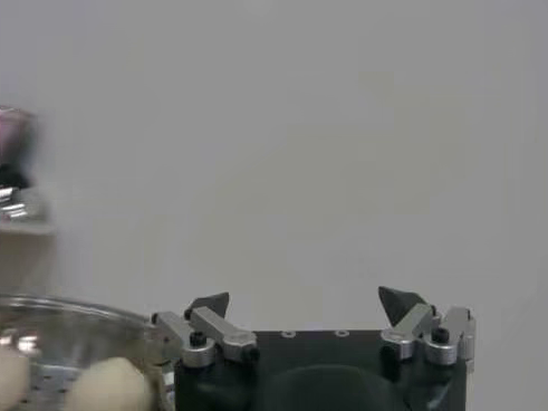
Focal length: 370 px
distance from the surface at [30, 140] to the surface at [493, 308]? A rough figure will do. 119 cm
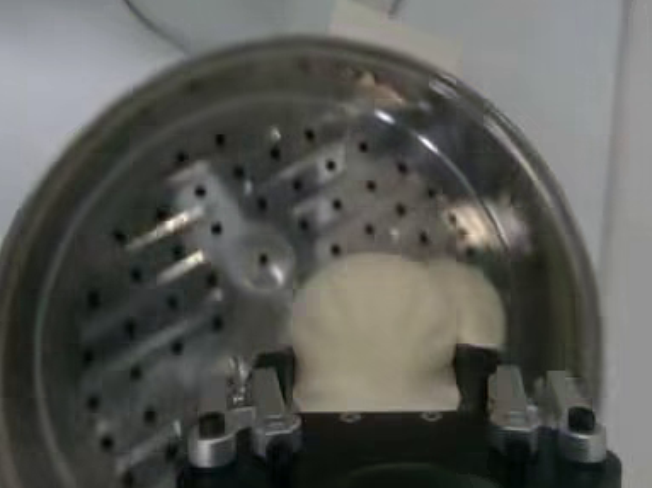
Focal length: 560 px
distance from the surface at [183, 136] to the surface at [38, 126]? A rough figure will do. 19 cm
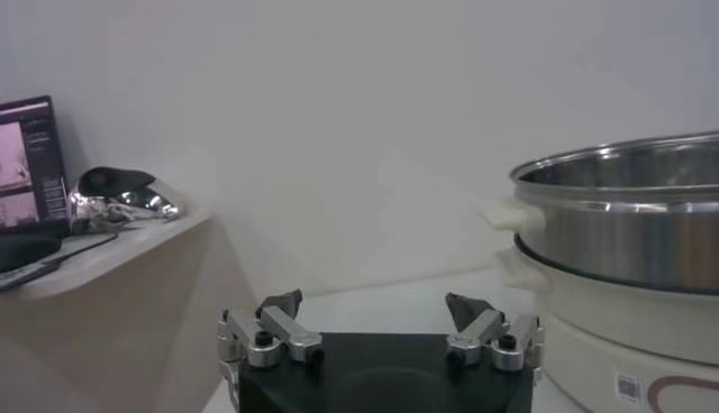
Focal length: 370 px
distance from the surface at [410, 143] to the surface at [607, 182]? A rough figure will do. 32 cm
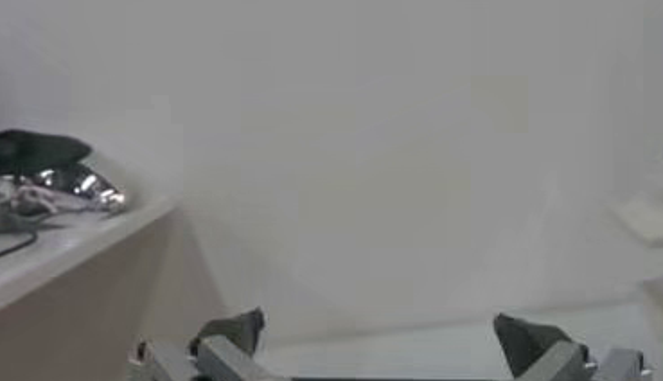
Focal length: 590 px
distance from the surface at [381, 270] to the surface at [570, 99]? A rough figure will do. 30 cm
